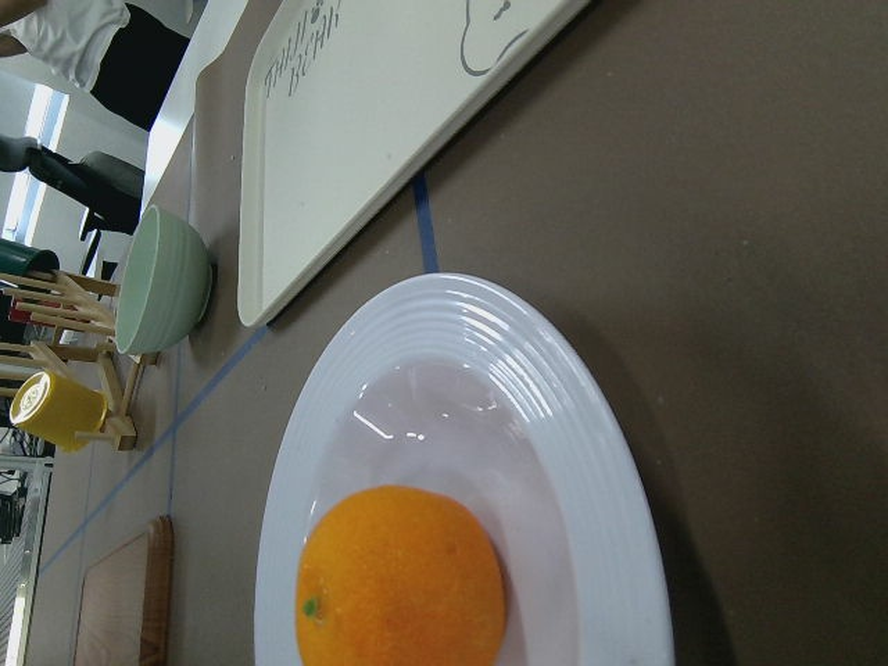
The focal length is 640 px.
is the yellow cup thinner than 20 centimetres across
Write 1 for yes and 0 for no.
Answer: 1
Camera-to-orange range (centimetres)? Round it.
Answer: 19 centimetres
